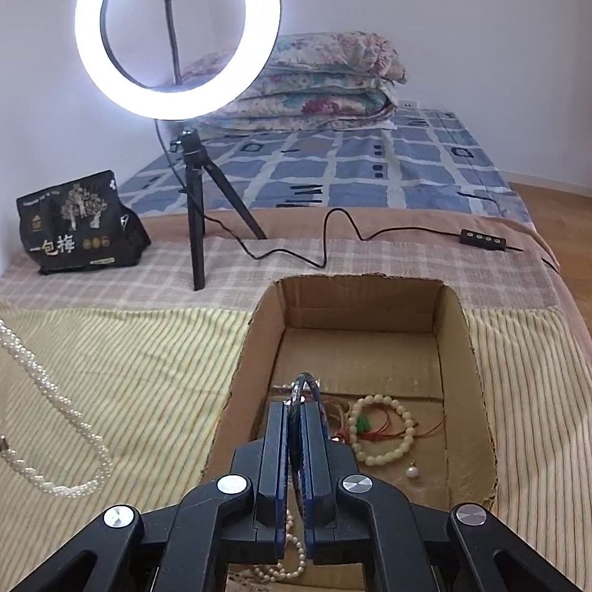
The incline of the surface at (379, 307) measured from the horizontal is 78 deg.
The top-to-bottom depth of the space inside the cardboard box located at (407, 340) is 0.053 m.
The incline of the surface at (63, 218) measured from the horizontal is 72 deg.
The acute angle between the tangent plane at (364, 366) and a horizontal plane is 3 deg.
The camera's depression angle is 39 deg.
